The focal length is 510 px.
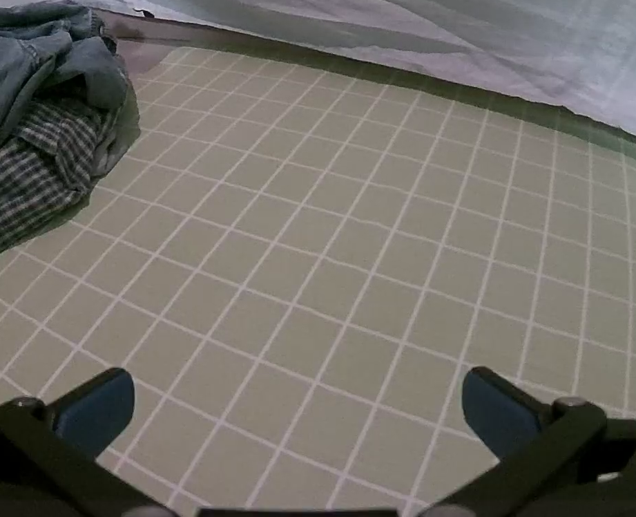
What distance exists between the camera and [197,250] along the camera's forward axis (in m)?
0.367

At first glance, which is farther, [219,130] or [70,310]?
[219,130]

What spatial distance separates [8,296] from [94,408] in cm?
30.1

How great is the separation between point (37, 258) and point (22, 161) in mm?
80

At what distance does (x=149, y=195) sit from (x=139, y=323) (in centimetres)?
13.0

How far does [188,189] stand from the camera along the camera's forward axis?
0.414m

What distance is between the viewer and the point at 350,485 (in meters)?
0.249

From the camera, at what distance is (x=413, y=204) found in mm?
395

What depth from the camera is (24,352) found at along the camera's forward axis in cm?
30.4

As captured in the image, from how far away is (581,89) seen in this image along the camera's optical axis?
1.453 feet

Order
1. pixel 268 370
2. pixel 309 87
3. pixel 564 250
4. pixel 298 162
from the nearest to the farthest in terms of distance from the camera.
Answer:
1. pixel 268 370
2. pixel 564 250
3. pixel 298 162
4. pixel 309 87

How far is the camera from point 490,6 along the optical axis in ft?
1.407

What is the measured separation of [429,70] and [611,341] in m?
0.335

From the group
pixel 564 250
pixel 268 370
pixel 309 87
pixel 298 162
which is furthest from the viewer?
pixel 309 87

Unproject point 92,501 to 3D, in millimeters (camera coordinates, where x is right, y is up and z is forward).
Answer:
(-29, -32, 57)

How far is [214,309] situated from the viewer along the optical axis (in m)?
0.331

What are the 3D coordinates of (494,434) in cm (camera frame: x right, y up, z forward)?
(3.9, -3.9, 10.5)

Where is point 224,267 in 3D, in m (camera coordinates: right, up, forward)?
(-0.065, -0.006, 0.355)

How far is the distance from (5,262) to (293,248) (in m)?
0.234

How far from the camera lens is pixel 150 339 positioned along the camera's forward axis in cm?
31.3

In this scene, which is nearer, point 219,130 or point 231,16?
point 219,130

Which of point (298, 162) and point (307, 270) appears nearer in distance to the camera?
point (307, 270)

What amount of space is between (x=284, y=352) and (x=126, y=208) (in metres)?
0.193
